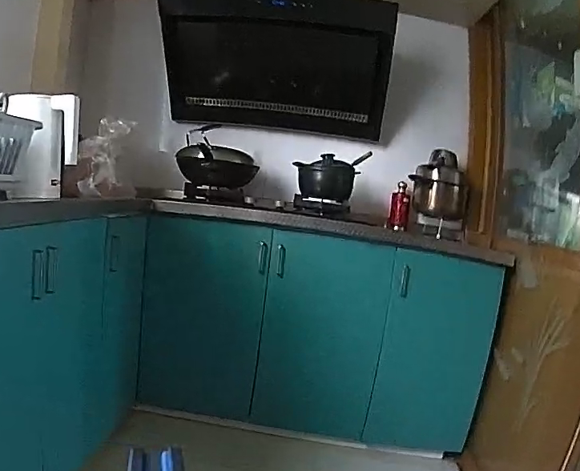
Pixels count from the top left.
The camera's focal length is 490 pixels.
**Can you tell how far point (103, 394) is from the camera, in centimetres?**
about 132.5 centimetres

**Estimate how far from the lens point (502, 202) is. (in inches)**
about 73.6 inches

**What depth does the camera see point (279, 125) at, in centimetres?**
about 207.0 centimetres

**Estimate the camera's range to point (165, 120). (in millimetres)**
about 2117 millimetres

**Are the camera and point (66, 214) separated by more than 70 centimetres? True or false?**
true

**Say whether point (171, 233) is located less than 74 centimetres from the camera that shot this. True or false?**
false

